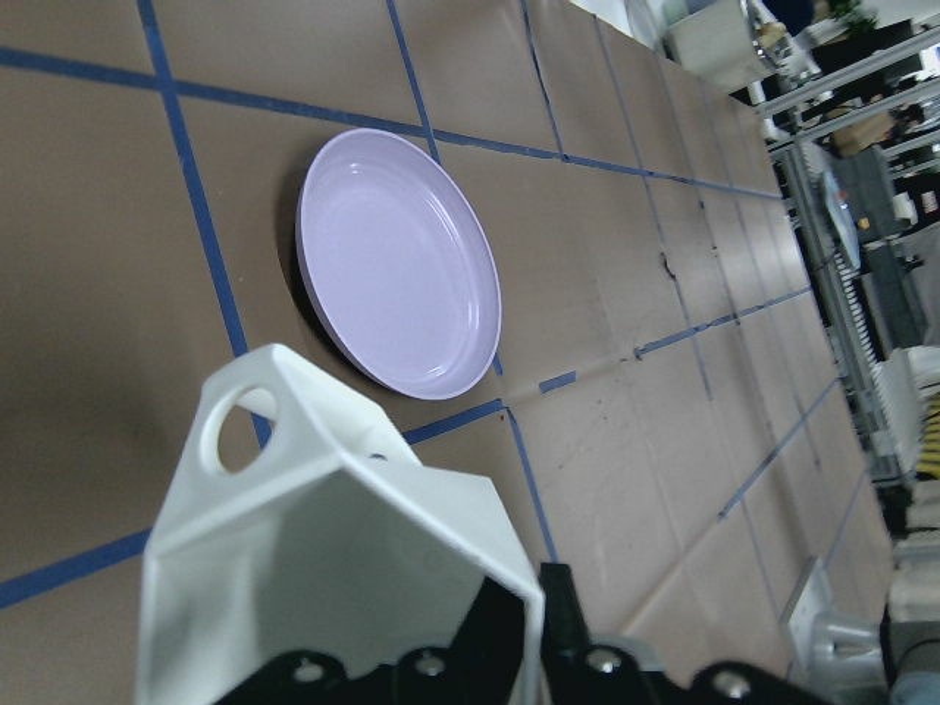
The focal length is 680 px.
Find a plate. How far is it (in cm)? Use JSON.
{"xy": [392, 248], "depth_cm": 49.6}
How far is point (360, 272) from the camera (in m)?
0.464
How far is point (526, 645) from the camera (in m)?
0.125
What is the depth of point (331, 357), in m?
0.434
